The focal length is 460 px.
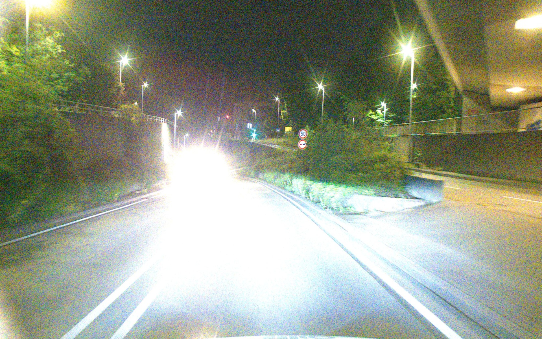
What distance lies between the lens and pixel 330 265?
7.12m

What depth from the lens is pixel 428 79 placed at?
42.0 metres

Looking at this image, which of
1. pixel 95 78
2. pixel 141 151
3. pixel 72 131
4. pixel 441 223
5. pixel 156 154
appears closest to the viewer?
pixel 441 223

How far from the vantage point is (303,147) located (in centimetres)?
2839

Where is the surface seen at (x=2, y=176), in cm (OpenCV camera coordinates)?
(-627, 21, 1049)

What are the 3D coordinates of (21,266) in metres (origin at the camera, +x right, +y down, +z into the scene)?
(-3.89, 1.46, 6.97)

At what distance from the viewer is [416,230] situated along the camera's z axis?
30.9 ft

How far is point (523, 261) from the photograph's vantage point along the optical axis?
626 cm

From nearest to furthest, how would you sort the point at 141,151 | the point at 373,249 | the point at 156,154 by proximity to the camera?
1. the point at 373,249
2. the point at 141,151
3. the point at 156,154

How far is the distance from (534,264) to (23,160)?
37.0ft

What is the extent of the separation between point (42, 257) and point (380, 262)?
18.3 feet

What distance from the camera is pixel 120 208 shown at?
1656 centimetres

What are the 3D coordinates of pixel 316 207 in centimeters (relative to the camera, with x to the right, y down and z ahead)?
(152, 142, 1675)

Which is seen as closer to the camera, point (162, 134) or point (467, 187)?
point (467, 187)

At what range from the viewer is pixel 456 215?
1032 cm

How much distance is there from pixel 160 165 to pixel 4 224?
23813 mm

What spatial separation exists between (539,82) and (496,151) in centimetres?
409

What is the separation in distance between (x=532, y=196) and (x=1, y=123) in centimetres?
1597

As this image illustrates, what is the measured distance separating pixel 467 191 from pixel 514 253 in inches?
433

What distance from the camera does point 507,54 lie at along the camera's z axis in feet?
59.0

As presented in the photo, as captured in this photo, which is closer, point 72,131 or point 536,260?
point 536,260

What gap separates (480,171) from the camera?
2495 cm

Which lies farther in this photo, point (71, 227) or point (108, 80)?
point (108, 80)
